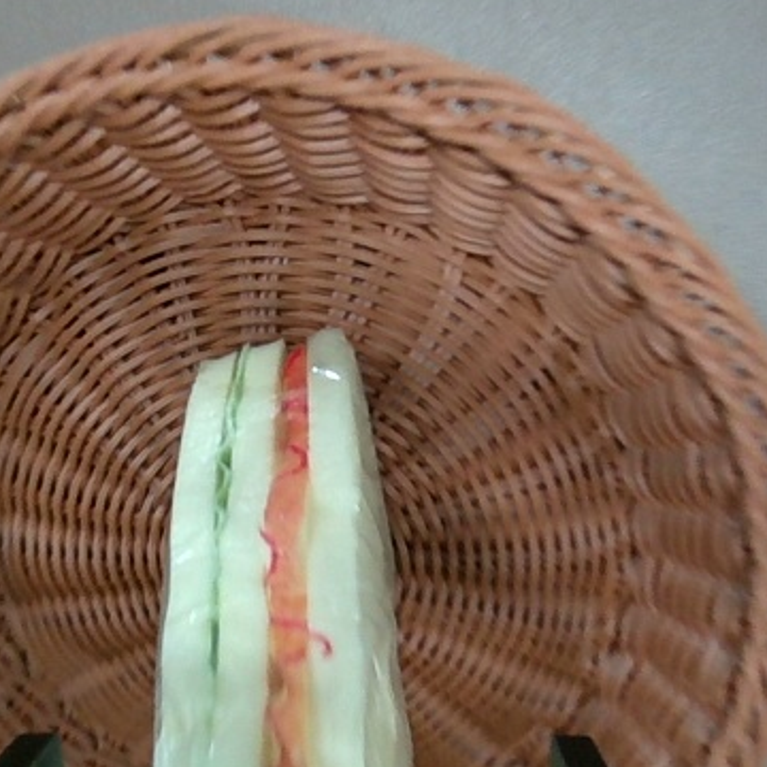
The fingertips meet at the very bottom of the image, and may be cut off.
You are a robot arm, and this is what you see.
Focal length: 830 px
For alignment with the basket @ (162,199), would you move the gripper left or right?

left

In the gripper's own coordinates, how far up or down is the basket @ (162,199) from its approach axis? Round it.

up 12 centimeters

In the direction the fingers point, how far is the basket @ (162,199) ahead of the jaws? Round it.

9 centimeters

